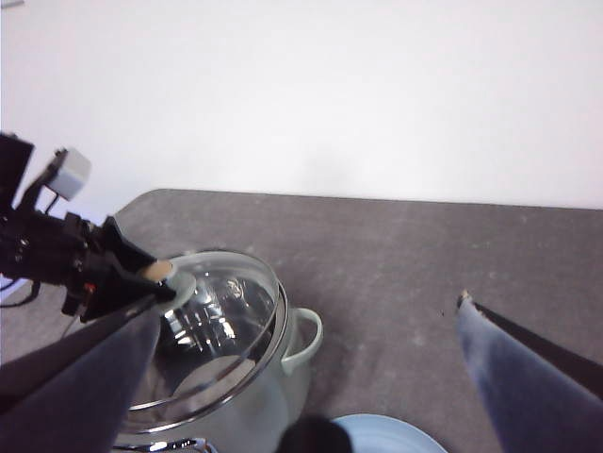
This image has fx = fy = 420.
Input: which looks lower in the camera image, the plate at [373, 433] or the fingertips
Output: the plate at [373, 433]
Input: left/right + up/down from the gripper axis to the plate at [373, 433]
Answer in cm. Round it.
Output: 7 cm to the right, 30 cm down
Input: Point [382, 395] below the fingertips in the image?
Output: yes
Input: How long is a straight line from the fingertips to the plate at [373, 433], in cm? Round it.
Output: 38 cm
